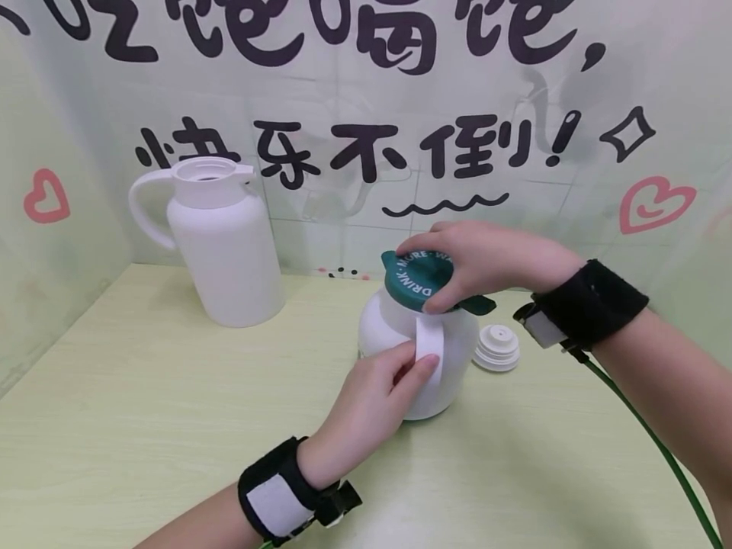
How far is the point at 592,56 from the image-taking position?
413 mm

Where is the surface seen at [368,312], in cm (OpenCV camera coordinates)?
(0.3, 4.9, 42.5)

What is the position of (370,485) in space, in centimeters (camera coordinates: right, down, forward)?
(0.6, 28.3, 44.6)

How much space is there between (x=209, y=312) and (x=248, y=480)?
0.362 m

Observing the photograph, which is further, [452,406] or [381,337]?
[452,406]

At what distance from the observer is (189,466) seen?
17.94 inches

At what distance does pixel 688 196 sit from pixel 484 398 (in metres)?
0.479

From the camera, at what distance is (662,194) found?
0.530 meters

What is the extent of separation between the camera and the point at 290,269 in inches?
28.50

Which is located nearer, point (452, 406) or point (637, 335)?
point (637, 335)

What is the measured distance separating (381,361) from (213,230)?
0.327m

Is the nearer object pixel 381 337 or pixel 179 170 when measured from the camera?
pixel 381 337

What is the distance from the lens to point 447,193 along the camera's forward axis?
1.861 ft

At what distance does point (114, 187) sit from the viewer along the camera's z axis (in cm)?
62.5

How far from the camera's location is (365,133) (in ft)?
1.660

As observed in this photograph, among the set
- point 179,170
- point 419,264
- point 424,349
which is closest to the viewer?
point 424,349

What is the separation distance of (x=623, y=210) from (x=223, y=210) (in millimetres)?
612

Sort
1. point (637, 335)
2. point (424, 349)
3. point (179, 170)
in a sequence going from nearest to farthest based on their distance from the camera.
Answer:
point (637, 335) < point (424, 349) < point (179, 170)

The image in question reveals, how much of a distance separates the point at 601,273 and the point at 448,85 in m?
0.337

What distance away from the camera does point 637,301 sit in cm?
24.5

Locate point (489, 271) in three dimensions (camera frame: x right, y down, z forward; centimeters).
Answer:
(10.3, -0.3, 29.5)

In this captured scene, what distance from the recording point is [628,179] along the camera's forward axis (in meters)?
0.518

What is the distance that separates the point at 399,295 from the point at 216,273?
315 mm
